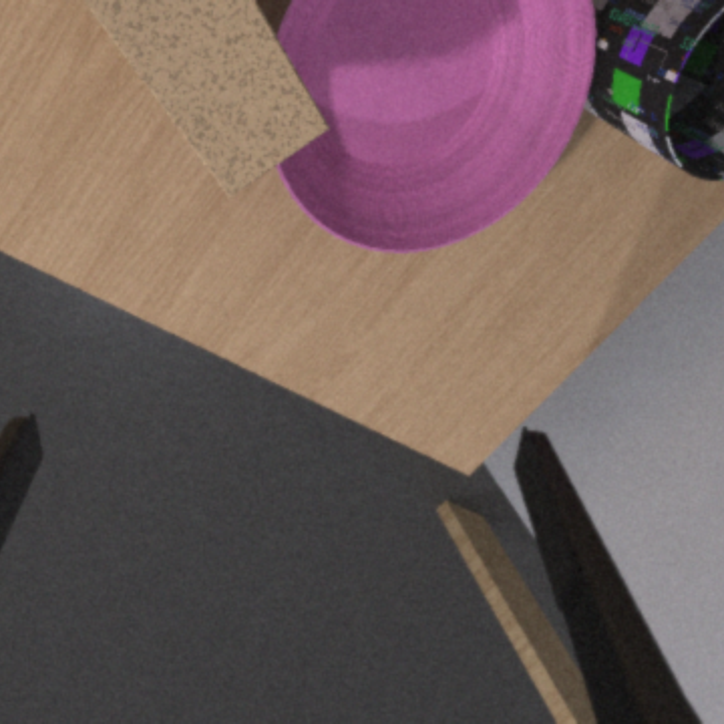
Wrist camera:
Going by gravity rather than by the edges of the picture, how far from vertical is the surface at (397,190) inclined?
41°
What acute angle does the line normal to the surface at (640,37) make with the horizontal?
1°
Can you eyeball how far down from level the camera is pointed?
49°
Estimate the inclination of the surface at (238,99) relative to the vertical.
90°
